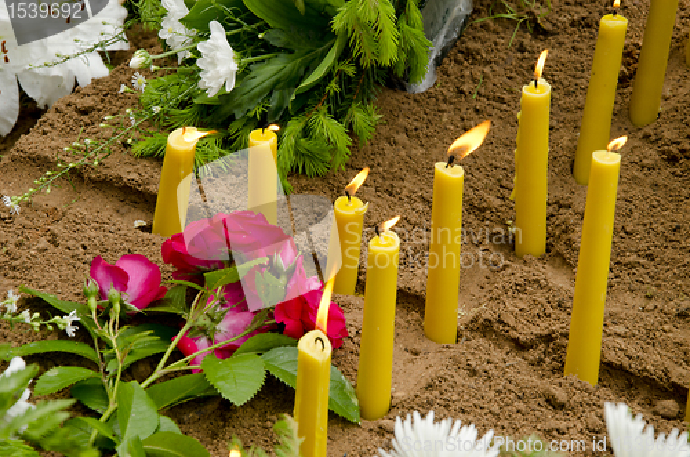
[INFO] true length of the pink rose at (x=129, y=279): 54 mm
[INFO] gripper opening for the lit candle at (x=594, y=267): 20 mm
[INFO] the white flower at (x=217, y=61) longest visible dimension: 59 mm
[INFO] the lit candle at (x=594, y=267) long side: 158 mm
